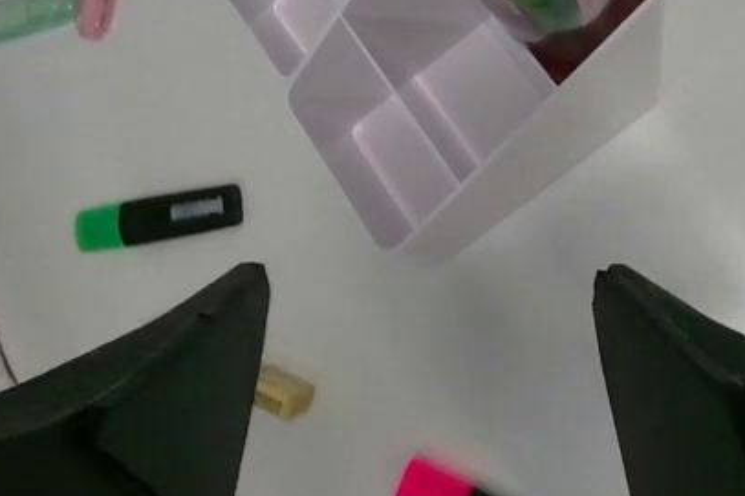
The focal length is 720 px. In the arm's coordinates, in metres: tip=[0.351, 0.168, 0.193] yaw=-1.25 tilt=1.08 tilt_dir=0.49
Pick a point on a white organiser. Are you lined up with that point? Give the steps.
White organiser: pixel (440, 125)
Where the gripper would land if it went straight down: (569, 303)
Gap right in the picture ≈ -0.063 m
Gap up in the picture ≈ 0.093 m
Picture right, in the arm's axes = (cos(yaw), sin(yaw)) = (cos(-1.25), sin(-1.25)) = (0.315, -0.949)
Picture up, in the arm's axes = (-sin(yaw), cos(yaw)) = (0.949, 0.315)
Move = gap right × picture right + gap up × picture up = -0.063 × (0.315, -0.949) + 0.093 × (0.949, 0.315) = (0.068, 0.089) m
Goal = tip + move = (0.351, 0.168) + (0.068, 0.089) = (0.419, 0.257) m
Distance to move = √(0.068² + 0.089²) = 0.112 m
Lined up (within 0.02 m)? 0.112 ≥ 0.02, so no
